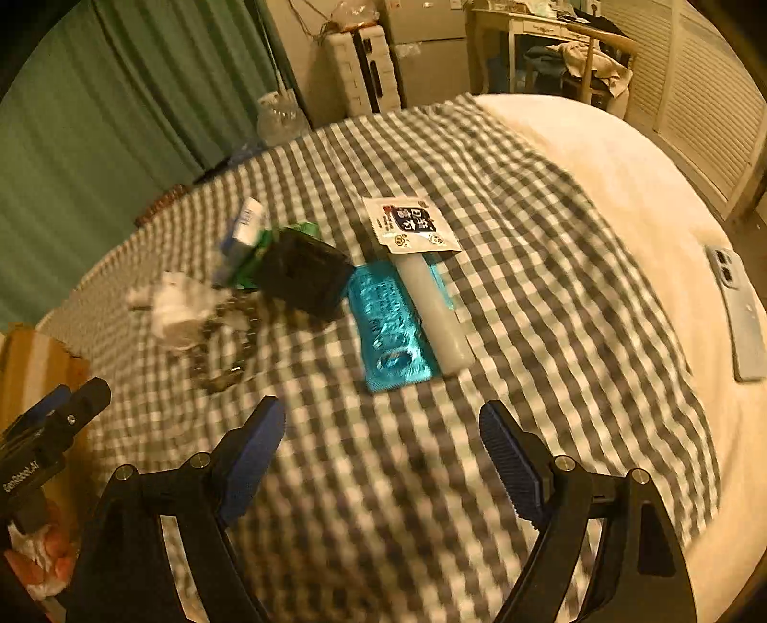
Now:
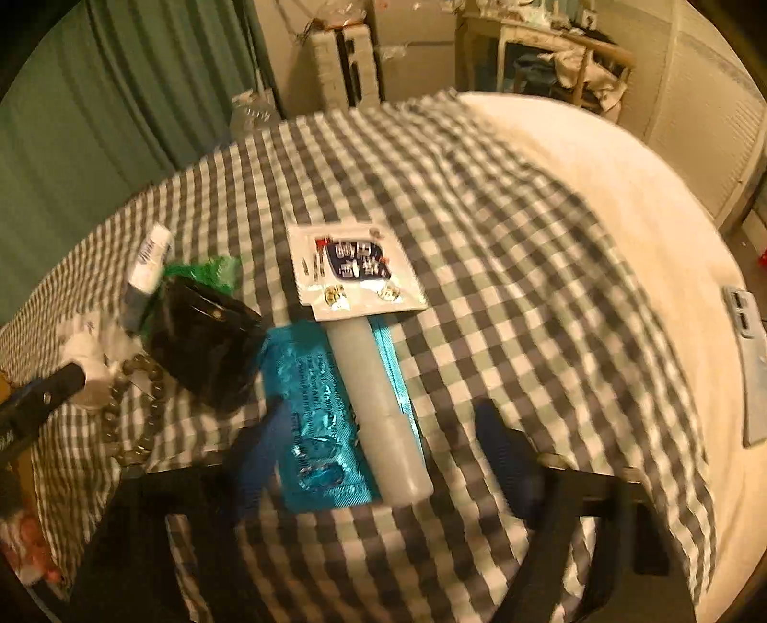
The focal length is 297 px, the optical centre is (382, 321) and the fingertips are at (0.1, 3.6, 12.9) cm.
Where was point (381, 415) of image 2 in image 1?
[437, 312]
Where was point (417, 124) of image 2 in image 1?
[443, 124]
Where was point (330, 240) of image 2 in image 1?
[393, 207]
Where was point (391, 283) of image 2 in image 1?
[437, 234]
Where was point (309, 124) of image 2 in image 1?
[356, 125]
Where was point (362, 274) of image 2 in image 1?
[417, 227]
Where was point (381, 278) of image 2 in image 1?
[430, 230]
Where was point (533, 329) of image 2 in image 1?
[536, 265]
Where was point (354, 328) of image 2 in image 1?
[415, 261]
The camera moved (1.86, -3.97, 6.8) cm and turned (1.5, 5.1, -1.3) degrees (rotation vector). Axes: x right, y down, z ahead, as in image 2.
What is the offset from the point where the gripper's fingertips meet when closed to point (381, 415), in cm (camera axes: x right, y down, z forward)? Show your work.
Same point in image 1: (437, 312)
Lens distortion: small
With the camera's turn undone = (437, 312) rotated by (-1.5, -5.1, 1.3) degrees = (410, 321)
Disparity in y = 321 - 415 = -94 px
Pixels from centre = 321 - 321 = 0 px
Depth = (focal length × move down - pixels from centre × move ahead) / disparity = (297 × (-3.97) - 0 × 6.8) / (-94) = (-1179.09 - 0) / (-94) = -1179.09 / (-94) = 12.5 cm
Right of the camera = (x - centre x) × depth / focal length = (381 - 382) × 12.5 / 297 = 0.0 cm
Down from the camera = (y - centre y) × depth / focal length = (415 - 321) × 12.5 / 297 = 4.0 cm
Offset = (right, down, depth) - fingertips = (0.0, 4.0, 12.5) - (0.1, 3.6, 12.9) = (-0.1, 0.4, -0.4) cm
If I closed now, would that point be between the fingertips? yes
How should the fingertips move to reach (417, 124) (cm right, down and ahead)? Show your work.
Same point in image 1: (443, 124)
Lens distortion: too large to triangulate
Depth by eye ≈ 23.5 cm
Right of the camera ≈ 3.3 cm
Down from the camera ≈ -18.7 cm
Offset = (right, down, depth) - fingertips = (3.3, -18.7, 23.5) - (0.1, 3.6, 12.9) = (3.2, -22.3, 10.6) cm
If I closed now, would that point be between the fingertips? no
